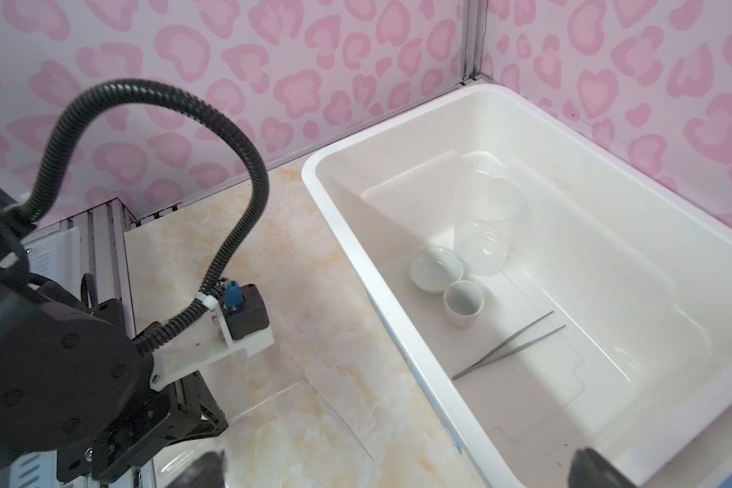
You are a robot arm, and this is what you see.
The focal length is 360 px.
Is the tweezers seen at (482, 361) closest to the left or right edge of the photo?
Right

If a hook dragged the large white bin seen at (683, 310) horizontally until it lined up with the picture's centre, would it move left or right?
Left

